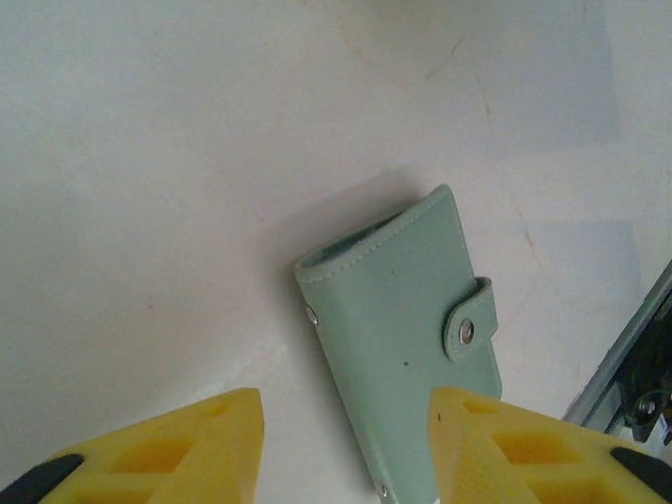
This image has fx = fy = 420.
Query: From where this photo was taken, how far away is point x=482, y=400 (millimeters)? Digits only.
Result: 82
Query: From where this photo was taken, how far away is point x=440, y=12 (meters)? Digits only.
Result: 0.181
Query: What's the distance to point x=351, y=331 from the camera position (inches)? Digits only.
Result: 5.2
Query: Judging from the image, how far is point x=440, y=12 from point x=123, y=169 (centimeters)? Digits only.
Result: 14.8
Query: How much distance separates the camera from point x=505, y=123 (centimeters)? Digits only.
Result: 21.3
